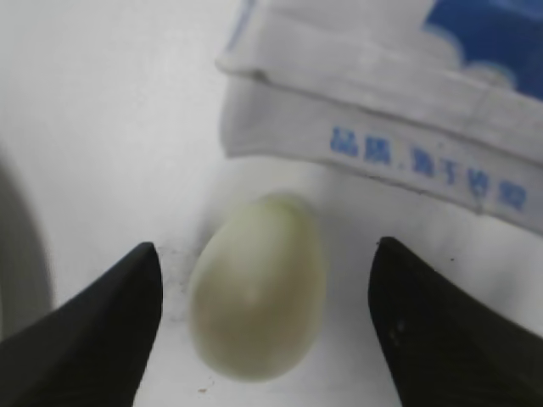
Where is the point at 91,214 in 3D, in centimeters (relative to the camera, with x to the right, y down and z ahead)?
(-6.5, 0.9, 15.0)

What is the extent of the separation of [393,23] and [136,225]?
111 millimetres

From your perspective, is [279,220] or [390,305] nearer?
[390,305]

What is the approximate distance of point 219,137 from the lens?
14.3 centimetres

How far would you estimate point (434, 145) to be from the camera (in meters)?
0.14

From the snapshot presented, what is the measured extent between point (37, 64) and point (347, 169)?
109 mm

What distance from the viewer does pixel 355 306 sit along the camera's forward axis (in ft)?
0.51

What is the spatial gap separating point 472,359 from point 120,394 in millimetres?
69

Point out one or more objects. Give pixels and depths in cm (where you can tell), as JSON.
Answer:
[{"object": "small smooth egg", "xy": [259, 289]}, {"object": "milk carton", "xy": [399, 109], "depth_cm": 13.9}]

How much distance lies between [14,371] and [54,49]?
11.0 centimetres

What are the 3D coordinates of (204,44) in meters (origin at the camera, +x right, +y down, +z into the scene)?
(-0.023, -0.047, 0.136)

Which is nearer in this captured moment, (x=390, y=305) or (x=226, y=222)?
(x=390, y=305)

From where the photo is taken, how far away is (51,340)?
7.2 centimetres

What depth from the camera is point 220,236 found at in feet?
0.48

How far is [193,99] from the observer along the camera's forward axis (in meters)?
0.14

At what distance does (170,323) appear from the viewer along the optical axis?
159mm

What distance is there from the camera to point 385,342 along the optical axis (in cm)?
11.2
